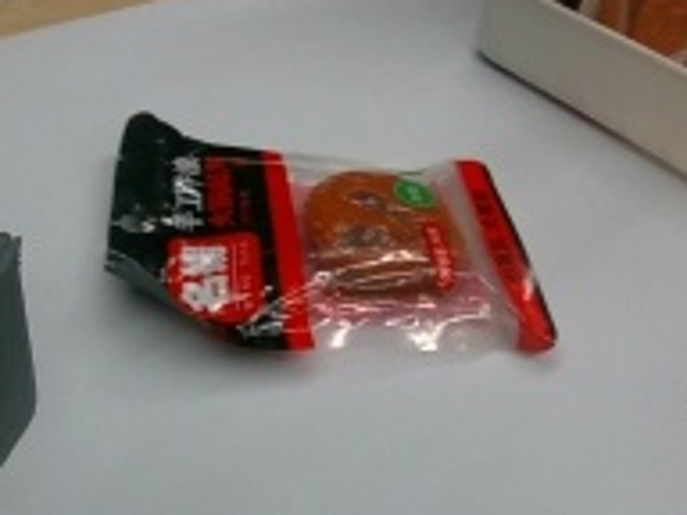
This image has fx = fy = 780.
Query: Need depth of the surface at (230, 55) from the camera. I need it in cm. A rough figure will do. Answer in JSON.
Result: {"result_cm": 40}
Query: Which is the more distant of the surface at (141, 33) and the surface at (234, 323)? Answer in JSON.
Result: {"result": "surface at (141, 33)"}
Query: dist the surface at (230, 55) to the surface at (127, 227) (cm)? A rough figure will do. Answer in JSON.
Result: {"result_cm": 16}
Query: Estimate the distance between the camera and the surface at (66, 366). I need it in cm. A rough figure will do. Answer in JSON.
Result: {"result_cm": 24}
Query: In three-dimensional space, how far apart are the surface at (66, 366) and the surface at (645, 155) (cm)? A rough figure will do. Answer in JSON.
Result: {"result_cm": 30}
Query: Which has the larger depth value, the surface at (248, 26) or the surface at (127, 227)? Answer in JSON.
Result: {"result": "surface at (248, 26)"}
